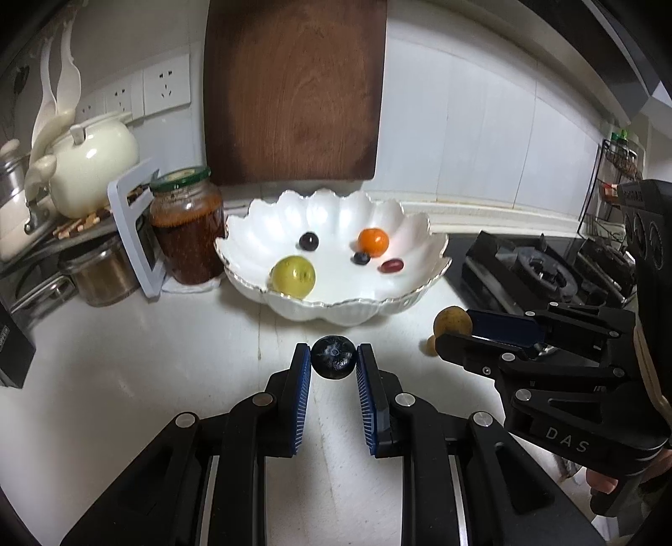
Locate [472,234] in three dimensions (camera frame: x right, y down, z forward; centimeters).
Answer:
(27.9, -10.1, 46.0)

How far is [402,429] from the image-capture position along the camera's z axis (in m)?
0.069

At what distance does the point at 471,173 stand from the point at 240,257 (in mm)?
474

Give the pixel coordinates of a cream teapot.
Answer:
(95,162)

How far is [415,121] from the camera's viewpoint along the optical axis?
372 millimetres

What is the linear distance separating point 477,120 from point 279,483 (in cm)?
61.8

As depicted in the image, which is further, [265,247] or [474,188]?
[474,188]

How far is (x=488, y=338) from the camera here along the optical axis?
144 millimetres

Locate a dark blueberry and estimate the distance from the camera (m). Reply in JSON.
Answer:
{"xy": [334, 358], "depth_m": 0.117}

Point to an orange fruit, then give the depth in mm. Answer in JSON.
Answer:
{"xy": [373, 242], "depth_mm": 354}

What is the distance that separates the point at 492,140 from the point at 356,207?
344 millimetres

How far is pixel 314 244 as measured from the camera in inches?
14.49

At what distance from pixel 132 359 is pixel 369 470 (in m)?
0.265

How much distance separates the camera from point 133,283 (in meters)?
0.298

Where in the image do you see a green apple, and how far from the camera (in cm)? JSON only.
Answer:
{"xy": [293, 274], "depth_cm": 26.9}

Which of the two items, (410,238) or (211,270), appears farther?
(410,238)

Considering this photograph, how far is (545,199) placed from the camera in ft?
1.706

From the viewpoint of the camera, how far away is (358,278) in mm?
331

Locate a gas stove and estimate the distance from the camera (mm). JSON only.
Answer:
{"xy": [546, 269], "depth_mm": 293}

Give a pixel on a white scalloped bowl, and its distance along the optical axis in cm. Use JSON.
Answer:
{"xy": [412, 235], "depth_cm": 36.3}

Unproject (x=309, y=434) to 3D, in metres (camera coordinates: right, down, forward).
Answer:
(-0.019, 0.120, 0.182)

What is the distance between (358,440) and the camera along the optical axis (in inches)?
7.06

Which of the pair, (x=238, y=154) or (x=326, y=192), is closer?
(x=238, y=154)
